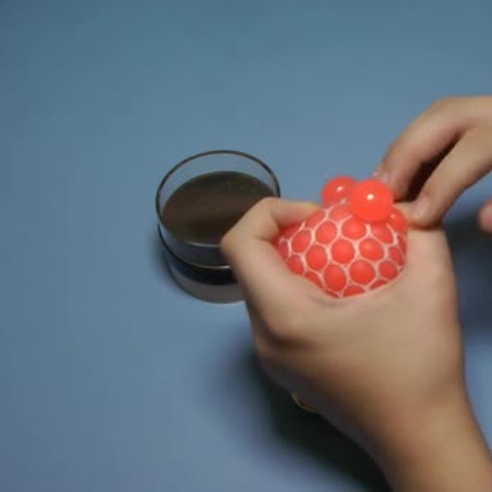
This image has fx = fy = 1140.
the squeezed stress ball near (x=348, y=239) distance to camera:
48.5 centimetres
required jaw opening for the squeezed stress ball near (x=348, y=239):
5.2 centimetres
